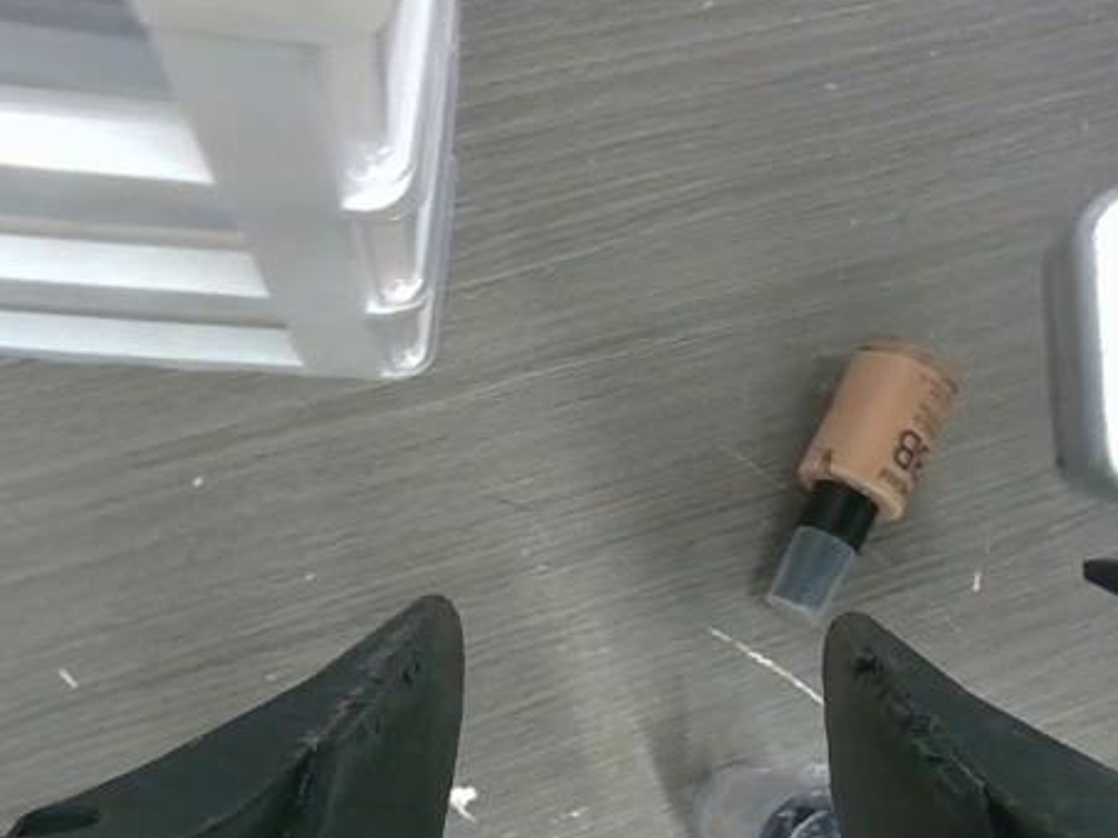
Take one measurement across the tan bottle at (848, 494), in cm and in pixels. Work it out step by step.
Physical size ≈ 9.5 cm
Edges: (789, 613), (920, 350)
Size in the image = √((920 − 789)² + (613 − 350)²) = 294 px
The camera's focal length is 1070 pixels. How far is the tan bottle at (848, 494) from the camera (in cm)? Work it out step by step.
Distance from the camera = focal length × physical size ÷ size in the image = 1070 × 9.5 ÷ 294 = 34.6 cm
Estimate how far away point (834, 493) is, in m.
0.340
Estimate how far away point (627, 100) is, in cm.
37.9
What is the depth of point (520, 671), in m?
0.342
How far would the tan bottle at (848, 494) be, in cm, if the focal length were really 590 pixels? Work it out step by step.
Distance from the camera = focal length × physical size ÷ size in the image = 590 × 9.5 ÷ 294 = 19.1 cm
